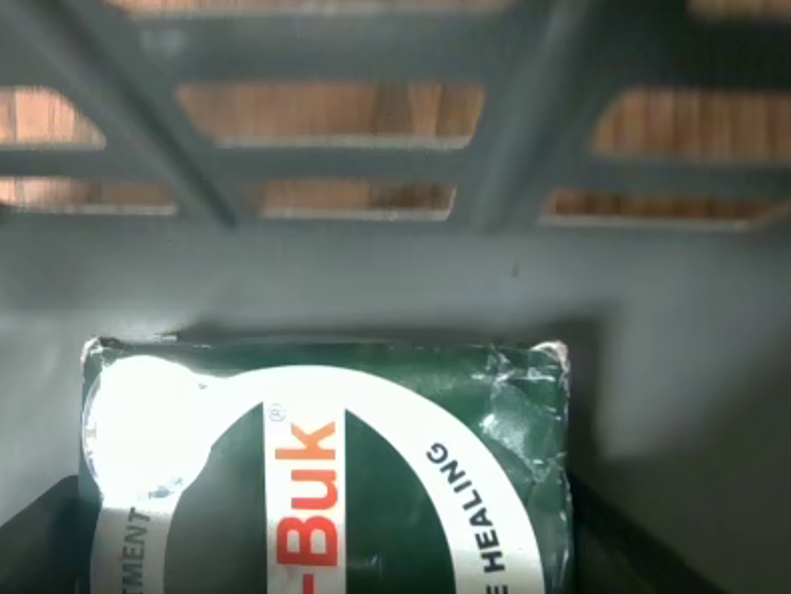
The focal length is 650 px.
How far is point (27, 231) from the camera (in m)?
0.104
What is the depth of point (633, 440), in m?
0.093
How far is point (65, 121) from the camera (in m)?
0.140
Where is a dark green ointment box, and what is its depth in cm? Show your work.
Pixel: (324, 482)
Opposite edges: (83, 492), (567, 492)
Apparent size = 567 - 83 = 484 px
True size ≈ 5.7 cm
Distance = focal length * true size / apparent size = 650 * 5.7 / 484 = 7.7 cm
